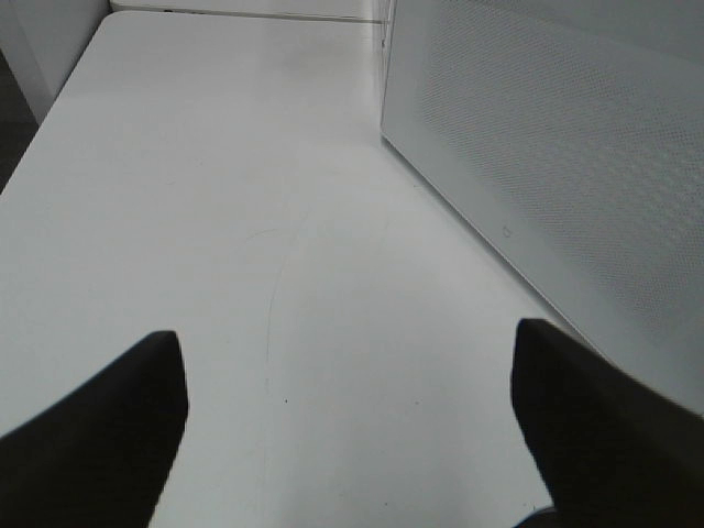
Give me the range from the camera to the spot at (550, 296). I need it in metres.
0.425

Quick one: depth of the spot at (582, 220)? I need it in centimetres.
36.6

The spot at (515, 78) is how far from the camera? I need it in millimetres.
373

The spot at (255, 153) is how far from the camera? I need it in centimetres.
53.6

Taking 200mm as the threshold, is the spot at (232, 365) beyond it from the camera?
yep

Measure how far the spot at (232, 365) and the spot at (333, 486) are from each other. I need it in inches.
4.2

